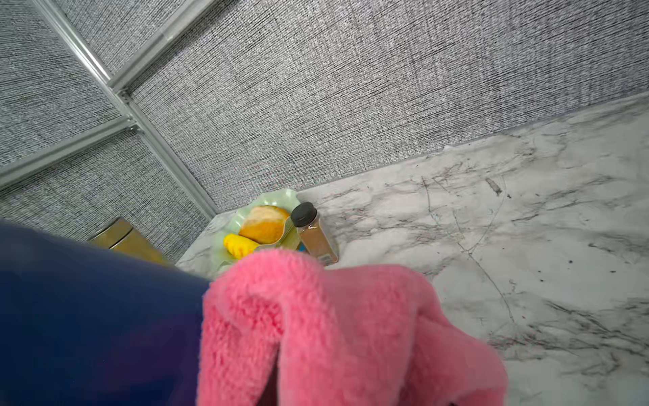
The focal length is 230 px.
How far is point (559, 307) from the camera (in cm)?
21.7
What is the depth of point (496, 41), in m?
0.386
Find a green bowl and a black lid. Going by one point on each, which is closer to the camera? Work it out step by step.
Green bowl: at (282, 198), depth ~ 56.7 cm
Black lid: at (303, 215), depth ~ 35.9 cm
Comparison: 35.9 < 56.7
Closer: black lid
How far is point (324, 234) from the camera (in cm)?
36.4
